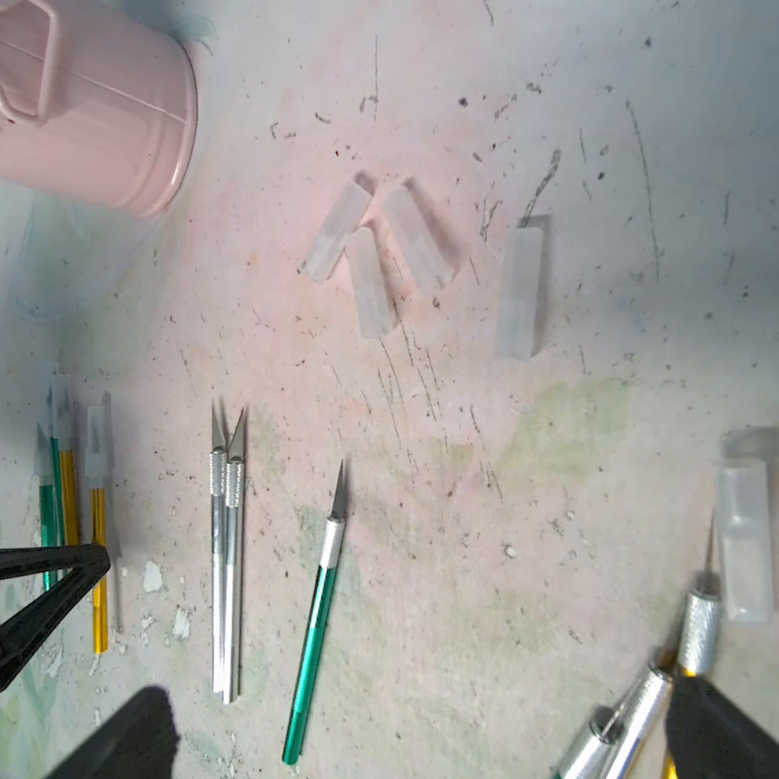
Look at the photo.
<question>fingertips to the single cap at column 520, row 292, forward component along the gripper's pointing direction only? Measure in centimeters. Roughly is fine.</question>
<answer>Around 11 centimeters.</answer>
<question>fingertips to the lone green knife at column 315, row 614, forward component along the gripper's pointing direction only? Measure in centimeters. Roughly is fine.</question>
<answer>Around 11 centimeters.</answer>
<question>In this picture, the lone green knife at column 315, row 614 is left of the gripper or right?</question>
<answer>Left.</answer>
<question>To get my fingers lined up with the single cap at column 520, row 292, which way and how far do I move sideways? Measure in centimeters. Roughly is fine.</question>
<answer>4 centimeters right.</answer>
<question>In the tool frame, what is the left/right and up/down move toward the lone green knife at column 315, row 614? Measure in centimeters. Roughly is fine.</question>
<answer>4 centimeters left and 9 centimeters down.</answer>
